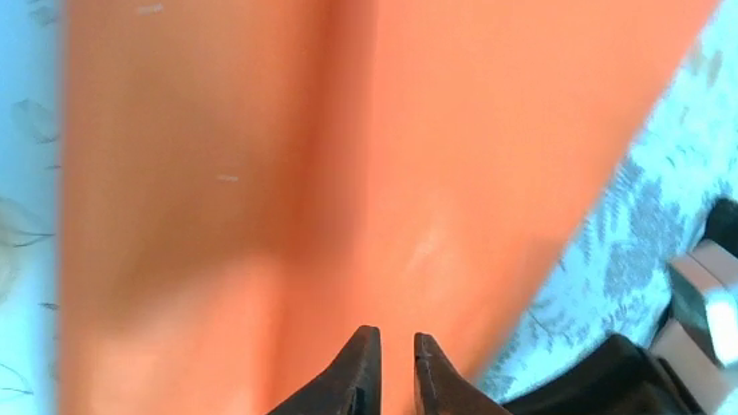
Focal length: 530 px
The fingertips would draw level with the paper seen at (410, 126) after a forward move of 9.0 cm.
